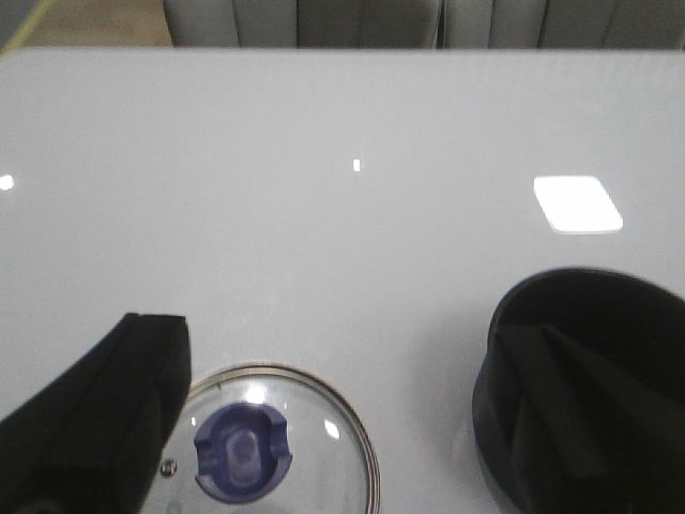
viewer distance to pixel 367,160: 62.1 cm.
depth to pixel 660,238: 54.8 cm.
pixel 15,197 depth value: 54.5 cm.
